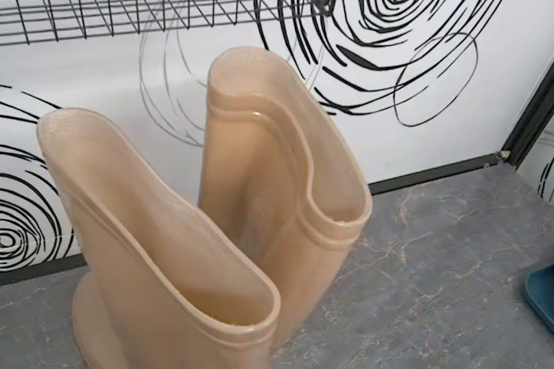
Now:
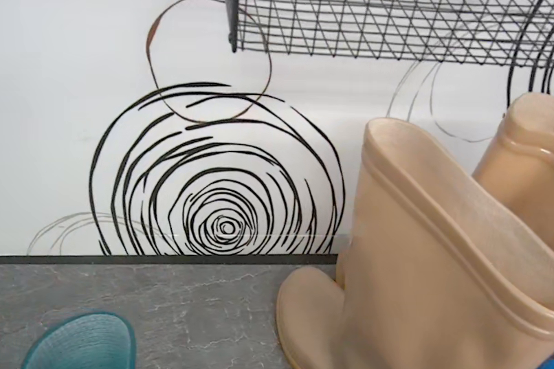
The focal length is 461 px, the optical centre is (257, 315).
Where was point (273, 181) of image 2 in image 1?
[39, 179]
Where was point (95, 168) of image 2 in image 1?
out of view
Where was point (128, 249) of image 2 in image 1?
out of view
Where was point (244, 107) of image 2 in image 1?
out of view
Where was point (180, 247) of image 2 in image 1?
out of view
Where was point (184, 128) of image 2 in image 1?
out of view
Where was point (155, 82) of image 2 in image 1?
out of view
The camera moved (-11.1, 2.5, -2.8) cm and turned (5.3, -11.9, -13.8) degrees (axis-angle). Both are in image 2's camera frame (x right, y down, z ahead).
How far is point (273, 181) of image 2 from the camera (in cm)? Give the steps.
Match in image 1: (39, 179)
Lens distortion: small, but non-square pixels can throw off triangulation
Depth by eye: about 56.1 cm
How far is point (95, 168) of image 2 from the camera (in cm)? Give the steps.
Match in image 1: out of view, so can't triangulate
Depth by eye: about 52.6 cm
